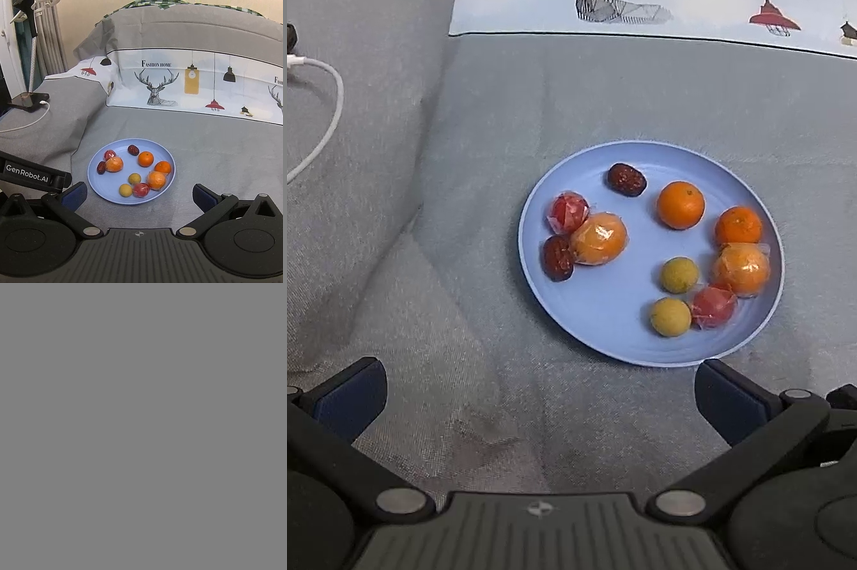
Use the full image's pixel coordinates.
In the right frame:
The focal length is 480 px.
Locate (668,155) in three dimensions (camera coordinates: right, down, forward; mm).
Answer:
(82, -107, 383)

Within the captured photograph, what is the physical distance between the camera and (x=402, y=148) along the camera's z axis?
0.29m

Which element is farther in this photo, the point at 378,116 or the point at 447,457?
the point at 378,116

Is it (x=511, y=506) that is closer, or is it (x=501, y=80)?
(x=511, y=506)

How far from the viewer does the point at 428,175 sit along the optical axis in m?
0.39

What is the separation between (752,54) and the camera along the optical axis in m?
0.50

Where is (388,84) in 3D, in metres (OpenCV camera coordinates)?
(-0.128, -0.140, 0.294)

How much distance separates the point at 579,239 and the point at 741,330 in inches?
5.11

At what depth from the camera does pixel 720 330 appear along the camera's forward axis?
0.32 metres

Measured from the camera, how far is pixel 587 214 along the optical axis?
0.34 meters

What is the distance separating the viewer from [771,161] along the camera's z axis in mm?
414

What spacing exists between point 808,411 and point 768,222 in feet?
0.96

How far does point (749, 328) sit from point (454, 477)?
0.691 feet

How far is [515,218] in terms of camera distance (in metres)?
0.37

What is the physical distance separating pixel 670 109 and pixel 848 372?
0.30 metres

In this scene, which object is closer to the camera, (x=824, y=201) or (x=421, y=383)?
(x=421, y=383)

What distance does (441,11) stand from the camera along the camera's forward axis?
0.39 metres
